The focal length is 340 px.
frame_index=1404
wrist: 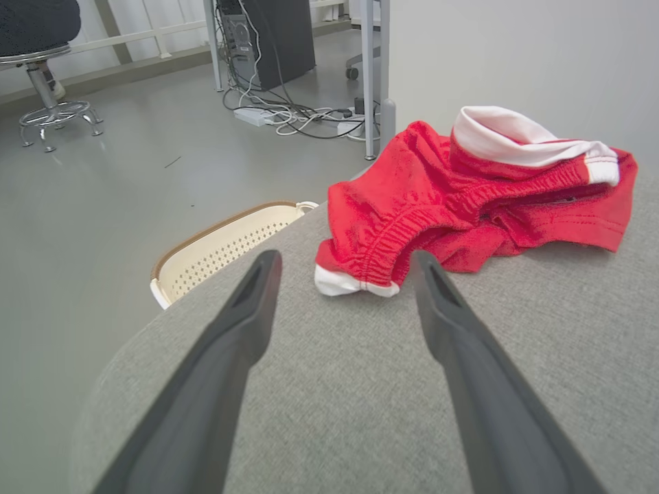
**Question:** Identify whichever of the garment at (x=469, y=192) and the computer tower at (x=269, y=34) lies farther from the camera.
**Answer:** the computer tower

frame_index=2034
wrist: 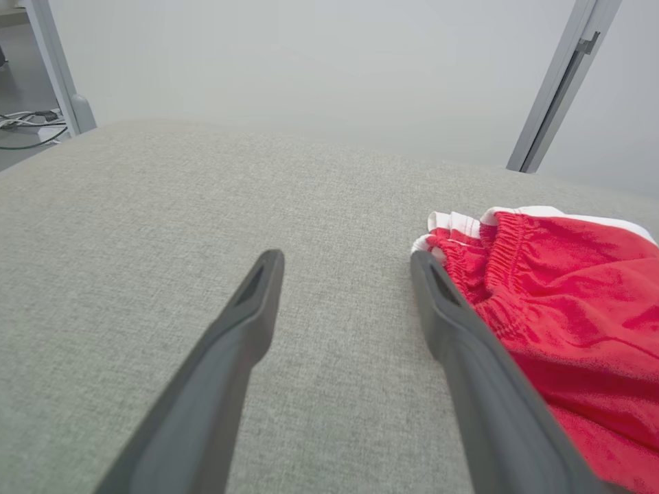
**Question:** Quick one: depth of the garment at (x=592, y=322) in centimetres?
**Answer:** about 15.1 centimeters

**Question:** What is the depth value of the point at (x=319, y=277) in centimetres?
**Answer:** about 21.9 centimeters

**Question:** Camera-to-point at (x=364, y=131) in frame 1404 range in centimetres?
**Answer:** about 131.6 centimeters

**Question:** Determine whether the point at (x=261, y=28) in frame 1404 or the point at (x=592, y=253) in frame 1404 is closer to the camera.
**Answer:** the point at (x=592, y=253) in frame 1404

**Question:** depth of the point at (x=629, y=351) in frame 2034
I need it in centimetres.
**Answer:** about 13.9 centimeters

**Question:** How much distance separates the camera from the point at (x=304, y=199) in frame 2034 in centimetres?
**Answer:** about 28.8 centimeters

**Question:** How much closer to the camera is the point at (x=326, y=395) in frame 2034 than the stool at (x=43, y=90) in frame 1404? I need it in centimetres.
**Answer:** 125.0 centimeters

